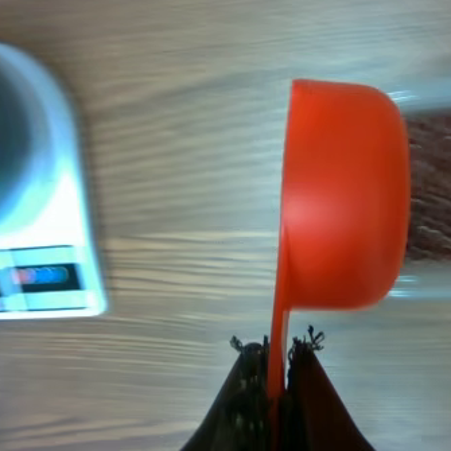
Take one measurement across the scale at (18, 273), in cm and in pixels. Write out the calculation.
Actual size ≈ 21.7 cm
Opposite edges: (4, 45), (12, 318)
Apparent size = √((12 - 4)² + (318 - 45)²) = 273 px
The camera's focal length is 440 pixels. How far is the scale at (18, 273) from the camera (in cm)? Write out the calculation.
Distance = focal length × actual size / apparent size = 440 × 21.7 / 273 = 35.0 cm
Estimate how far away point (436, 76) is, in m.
0.299
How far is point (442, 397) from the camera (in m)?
0.330
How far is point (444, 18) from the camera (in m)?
0.294
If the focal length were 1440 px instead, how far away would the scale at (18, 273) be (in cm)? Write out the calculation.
Distance = focal length × actual size / apparent size = 1440 × 21.7 / 273 = 114.5 cm
